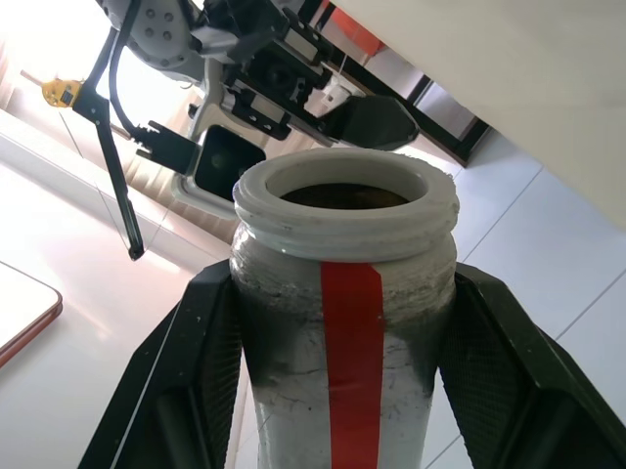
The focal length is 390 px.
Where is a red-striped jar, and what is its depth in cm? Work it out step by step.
Position in the image: (344, 362)
Edge pixels: (240, 308), (448, 308)
Apparent size = 448 − 240 = 208 px
Physical size ≈ 4.1 cm
Depth = focal length × physical size / apparent size = 390 × 4.1 / 208 = 7.7 cm
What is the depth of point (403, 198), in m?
0.084
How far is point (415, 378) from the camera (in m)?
0.077
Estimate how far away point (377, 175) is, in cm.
8.5
